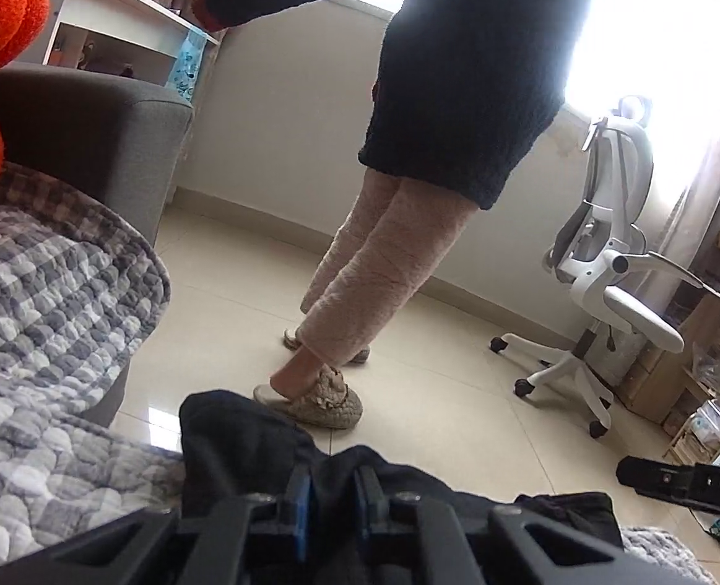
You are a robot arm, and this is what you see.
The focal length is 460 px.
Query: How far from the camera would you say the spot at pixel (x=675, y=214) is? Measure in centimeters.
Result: 183.3
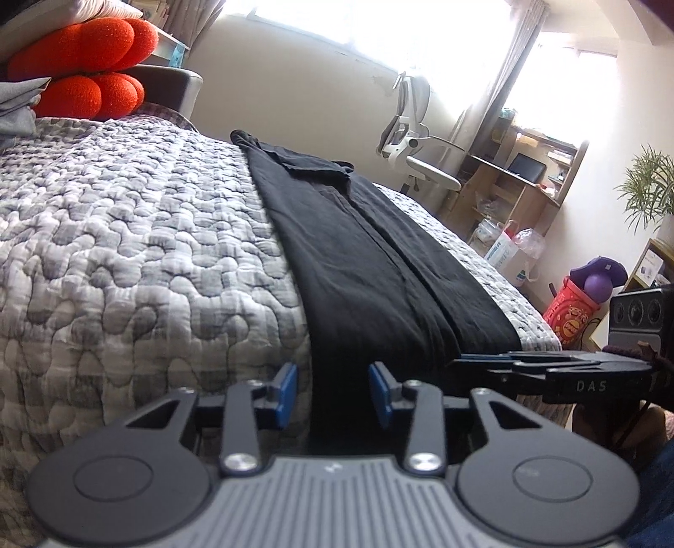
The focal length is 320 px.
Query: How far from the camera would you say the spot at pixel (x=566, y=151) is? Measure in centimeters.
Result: 166.6
